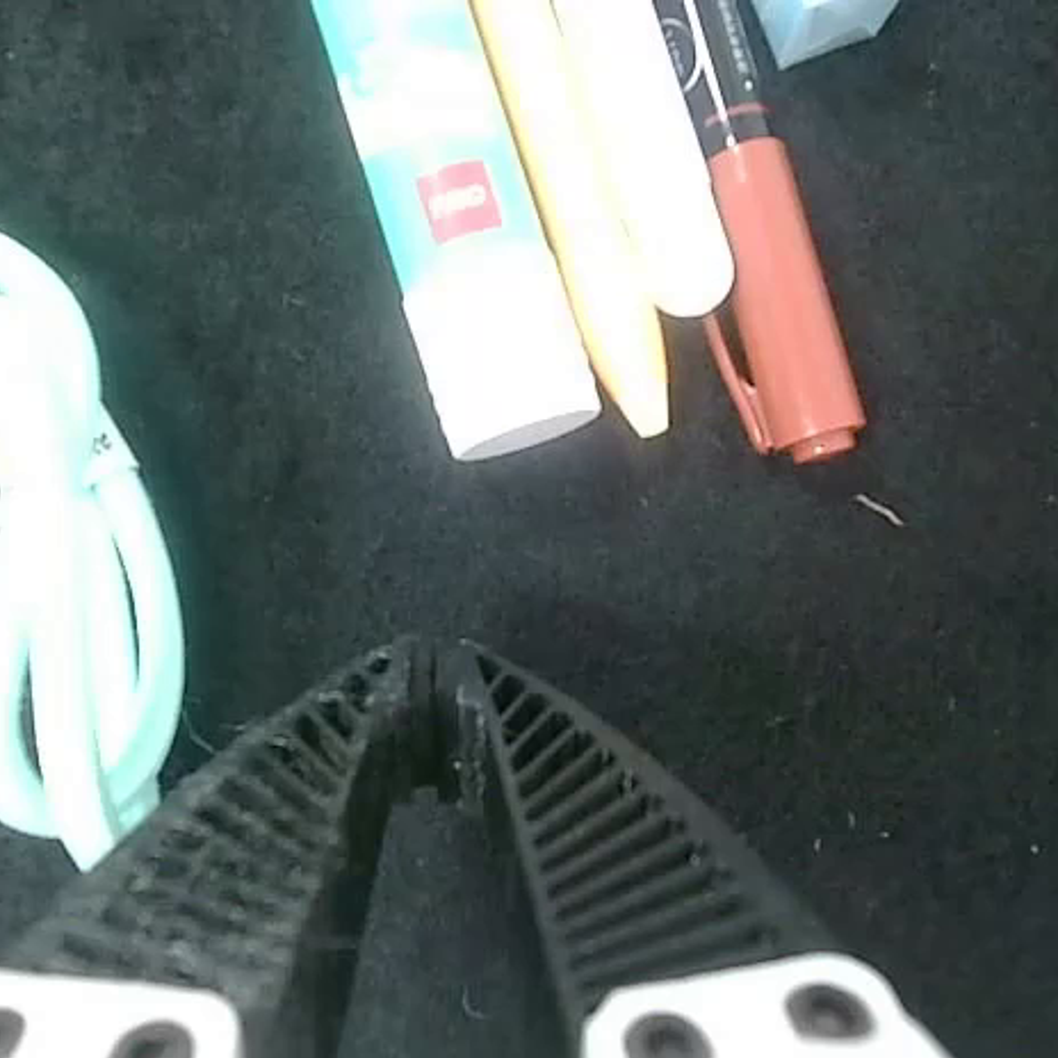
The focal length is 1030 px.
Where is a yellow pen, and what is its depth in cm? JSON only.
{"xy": [578, 254], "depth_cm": 13.7}
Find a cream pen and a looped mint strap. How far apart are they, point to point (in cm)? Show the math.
Cream pen: at (646, 160), depth ≈ 13.6 cm
Looped mint strap: at (44, 619), depth ≈ 13.6 cm
Offset across the image ≈ 9.9 cm
Depth offset = 13.6 - 13.6 = 0.0 cm
Total distance = √(offset across the image² + depth offset²) = √(9.9² + 0.0²) = 9.9 cm
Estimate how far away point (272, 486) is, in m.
0.15
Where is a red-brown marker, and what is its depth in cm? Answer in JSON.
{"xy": [771, 274], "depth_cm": 13.5}
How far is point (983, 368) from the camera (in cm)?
14.5
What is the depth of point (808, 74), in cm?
14.7
